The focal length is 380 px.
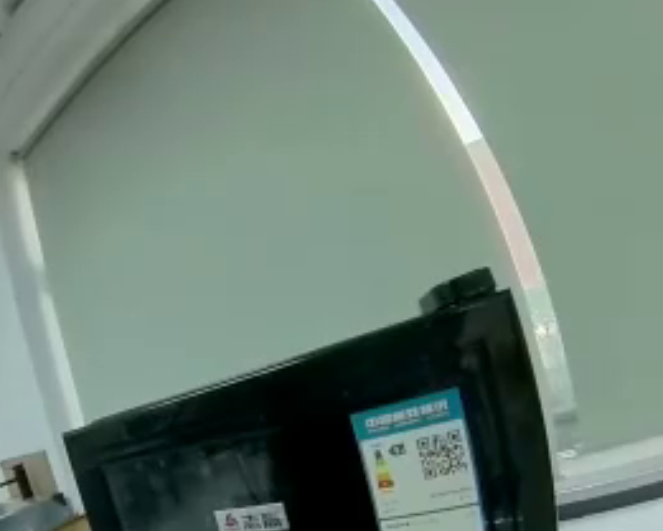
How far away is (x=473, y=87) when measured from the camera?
3.583ft

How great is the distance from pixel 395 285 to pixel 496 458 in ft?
2.913

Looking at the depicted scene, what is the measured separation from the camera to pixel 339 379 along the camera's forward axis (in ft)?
0.797

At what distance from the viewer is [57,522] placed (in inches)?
38.14

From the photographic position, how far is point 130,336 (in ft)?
4.324

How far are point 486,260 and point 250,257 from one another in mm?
661

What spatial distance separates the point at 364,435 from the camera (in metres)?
0.234

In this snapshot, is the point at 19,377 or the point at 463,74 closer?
the point at 463,74

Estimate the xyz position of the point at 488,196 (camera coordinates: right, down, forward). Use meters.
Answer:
(0.402, -0.182, 1.064)

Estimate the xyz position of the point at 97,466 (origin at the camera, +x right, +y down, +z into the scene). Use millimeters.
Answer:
(-204, 176, 267)

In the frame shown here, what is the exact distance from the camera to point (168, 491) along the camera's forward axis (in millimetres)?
252

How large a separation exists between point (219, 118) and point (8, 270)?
1136 mm

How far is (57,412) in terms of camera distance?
1.241m

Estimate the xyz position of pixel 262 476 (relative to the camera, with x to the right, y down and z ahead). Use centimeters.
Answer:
(-4.1, 14.5, 24.1)

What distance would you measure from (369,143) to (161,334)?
917 millimetres

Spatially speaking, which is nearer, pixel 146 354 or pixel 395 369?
pixel 395 369

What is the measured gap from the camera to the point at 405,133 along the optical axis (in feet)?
3.718

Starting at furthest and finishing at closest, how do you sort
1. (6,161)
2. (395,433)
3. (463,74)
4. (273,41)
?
(6,161)
(273,41)
(463,74)
(395,433)

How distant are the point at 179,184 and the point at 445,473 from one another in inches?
51.53

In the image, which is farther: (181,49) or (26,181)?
(26,181)

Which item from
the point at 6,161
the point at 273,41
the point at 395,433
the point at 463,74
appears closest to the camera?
the point at 395,433

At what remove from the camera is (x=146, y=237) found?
1334 mm

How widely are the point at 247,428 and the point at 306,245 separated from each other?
94.2 cm
